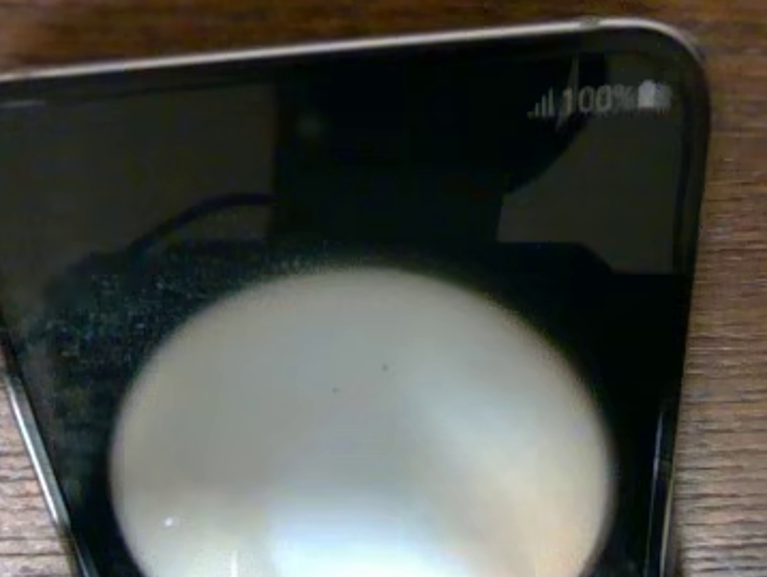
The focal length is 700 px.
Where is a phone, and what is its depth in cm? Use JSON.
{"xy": [328, 247], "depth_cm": 7.2}
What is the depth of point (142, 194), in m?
0.070
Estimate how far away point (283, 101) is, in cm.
6.7
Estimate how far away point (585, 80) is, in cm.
6.6
